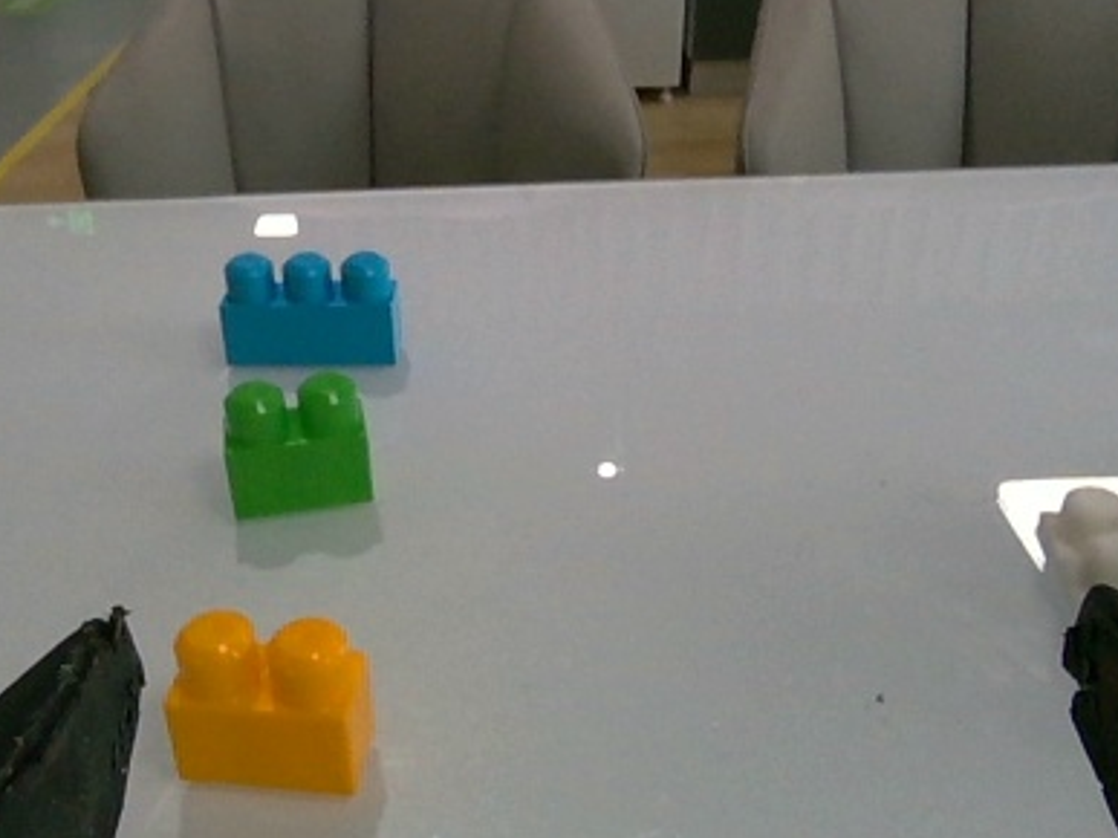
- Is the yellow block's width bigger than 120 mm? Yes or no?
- no
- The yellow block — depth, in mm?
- approx. 381 mm
